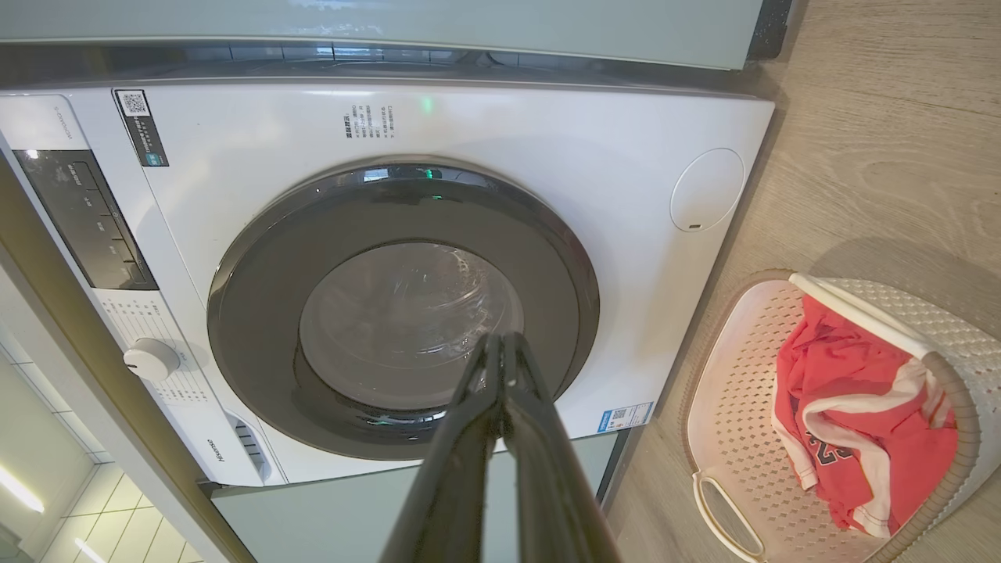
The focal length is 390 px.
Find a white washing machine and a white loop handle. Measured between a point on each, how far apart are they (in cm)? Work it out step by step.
White washing machine: pixel (314, 225), depth ≈ 39.3 cm
White loop handle: pixel (714, 525), depth ≈ 42.2 cm
Gap across the image ≈ 54.6 cm
Depth gap = 42.2 − 39.3 = 2.9 cm
Distance = √(gap across the image² + depth gap²) = √(54.6² + 2.9²) = 54.7 cm
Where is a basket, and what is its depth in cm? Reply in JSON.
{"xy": [735, 446], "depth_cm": 48.2}
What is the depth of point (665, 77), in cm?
45.0
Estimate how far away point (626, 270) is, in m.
0.548
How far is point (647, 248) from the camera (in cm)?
53.6
